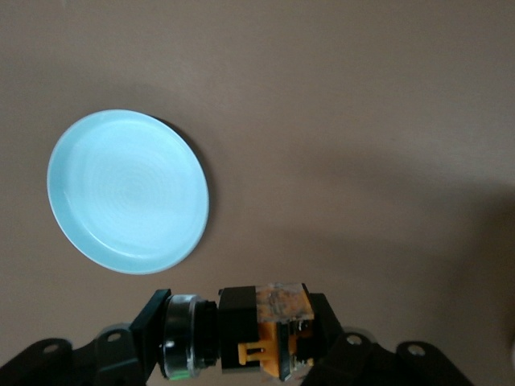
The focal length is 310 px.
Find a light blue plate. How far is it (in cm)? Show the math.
Location: (127, 186)
Opposite edges: (66, 130), (189, 253)
Size in the image = sqrt((189 - 66)**2 + (253 - 130)**2) = 174 px
Actual size ~ 18.5 cm
Distance from the camera = focal length * actual size / size in the image = 310 * 18.5 / 174 = 33.0 cm
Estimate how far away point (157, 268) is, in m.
0.36
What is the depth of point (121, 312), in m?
0.40
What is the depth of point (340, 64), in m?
0.31
